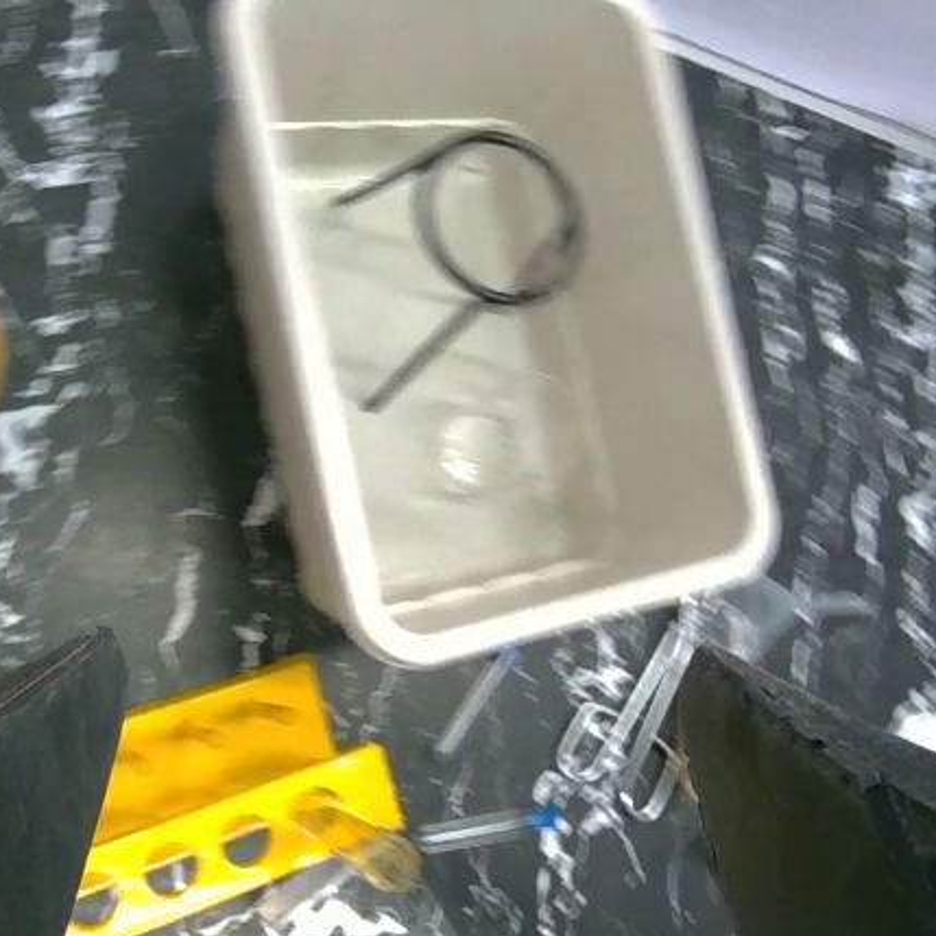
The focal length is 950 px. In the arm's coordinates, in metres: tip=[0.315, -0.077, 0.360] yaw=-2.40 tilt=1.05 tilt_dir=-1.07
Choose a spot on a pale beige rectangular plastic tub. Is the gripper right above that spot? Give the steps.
Pale beige rectangular plastic tub: pixel (579, 409)
Spot straight below the gripper: (129, 646)
Error right in the picture ≈ 0.237 m
Error up in the picture ≈ 0.136 m
Picture right, in the arm's axes = (cos(yaw), sin(yaw)) = (cos(-2.40), sin(-2.40)) = (-0.737, -0.675)
Picture up, in the arm's axes = (-sin(yaw), cos(yaw)) = (0.675, -0.737)
Move = error right × picture right + error up × picture up = 0.237 × (-0.737, -0.675) + 0.136 × (0.675, -0.737) = (-0.083, -0.260) m
Target = tip + move = (0.315, -0.077) + (-0.083, -0.260) = (0.232, -0.337) m
Distance to move = √((-0.083)² + (-0.260)²) = 0.273 m
Lined up (within 0.02 m)? 0.273 ≥ 0.02, so no
